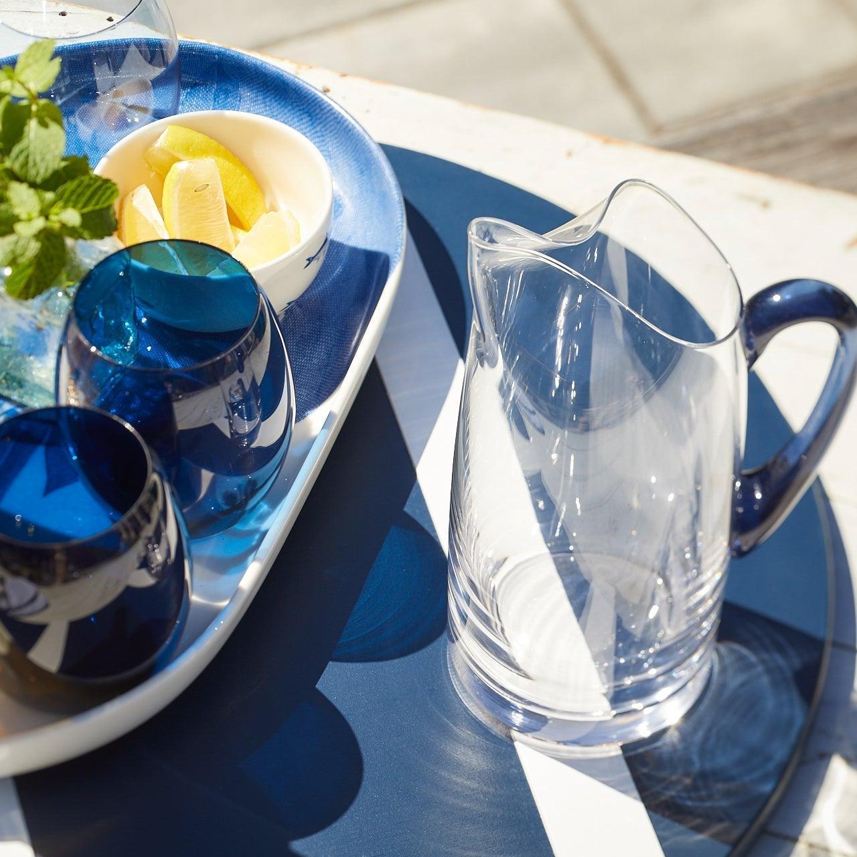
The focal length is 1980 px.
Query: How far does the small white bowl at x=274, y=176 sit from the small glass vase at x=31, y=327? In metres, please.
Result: The distance is about 0.170 m.
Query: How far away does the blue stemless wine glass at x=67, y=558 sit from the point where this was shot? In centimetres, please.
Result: Maybe 75.6 cm.
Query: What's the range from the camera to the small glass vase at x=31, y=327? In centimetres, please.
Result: Depth: 89.7 cm.
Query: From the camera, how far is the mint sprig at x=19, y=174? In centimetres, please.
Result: Somewhere near 83.8 cm.
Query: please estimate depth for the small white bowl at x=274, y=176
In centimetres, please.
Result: Roughly 100.2 cm from the viewpoint.
